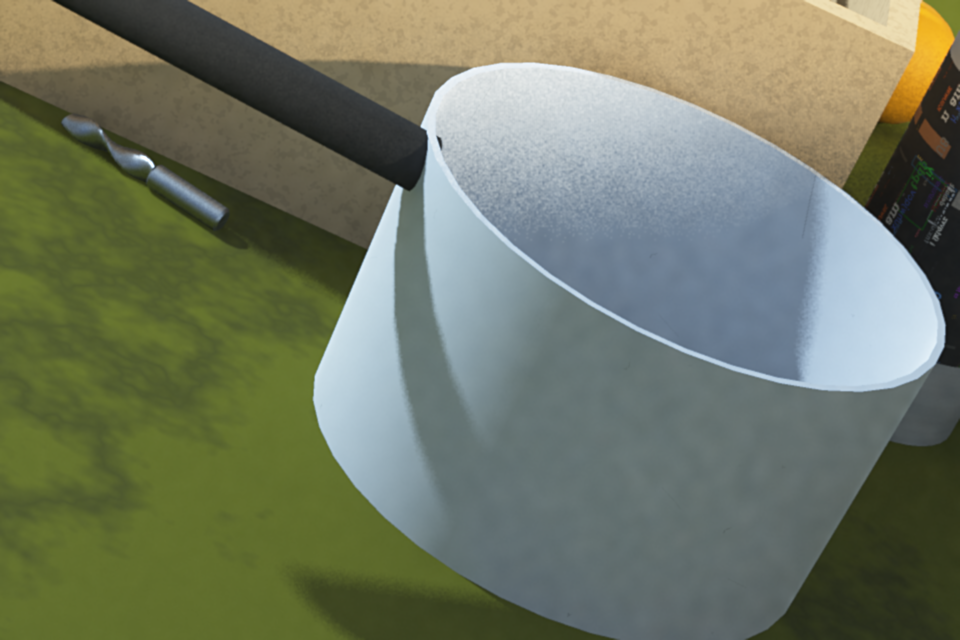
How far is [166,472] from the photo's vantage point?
1.113m

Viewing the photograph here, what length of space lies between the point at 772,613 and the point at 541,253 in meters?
0.182

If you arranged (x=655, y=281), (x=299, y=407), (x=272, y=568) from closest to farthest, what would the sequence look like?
(x=272, y=568), (x=299, y=407), (x=655, y=281)

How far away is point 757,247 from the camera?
4.147 feet

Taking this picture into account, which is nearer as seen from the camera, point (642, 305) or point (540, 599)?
point (540, 599)

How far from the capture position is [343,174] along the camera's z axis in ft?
4.245

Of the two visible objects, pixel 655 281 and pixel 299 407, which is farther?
pixel 655 281

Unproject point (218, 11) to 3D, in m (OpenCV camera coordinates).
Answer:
(-0.101, -0.119, 1.273)

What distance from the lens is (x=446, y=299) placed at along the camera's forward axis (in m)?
1.114

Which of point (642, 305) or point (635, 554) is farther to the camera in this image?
point (642, 305)

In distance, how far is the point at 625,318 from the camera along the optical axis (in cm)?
129.2

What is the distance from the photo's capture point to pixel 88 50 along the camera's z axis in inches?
50.73

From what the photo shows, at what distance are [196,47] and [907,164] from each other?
1.124ft

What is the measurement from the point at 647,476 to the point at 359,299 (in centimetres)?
13.2

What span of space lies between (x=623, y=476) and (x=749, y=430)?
45 millimetres

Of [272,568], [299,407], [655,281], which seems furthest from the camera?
[655,281]

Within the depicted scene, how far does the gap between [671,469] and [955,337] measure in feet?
0.862

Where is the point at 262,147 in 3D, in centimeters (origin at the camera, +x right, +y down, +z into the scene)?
(-8.5, -6.7, 129.5)

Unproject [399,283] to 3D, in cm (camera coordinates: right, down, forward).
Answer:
(-2.8, -1.3, 113.7)

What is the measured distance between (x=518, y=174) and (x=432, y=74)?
5.4cm

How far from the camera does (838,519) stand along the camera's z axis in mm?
1173

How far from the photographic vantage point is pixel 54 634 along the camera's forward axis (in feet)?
3.320

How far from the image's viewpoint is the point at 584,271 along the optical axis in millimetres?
1284
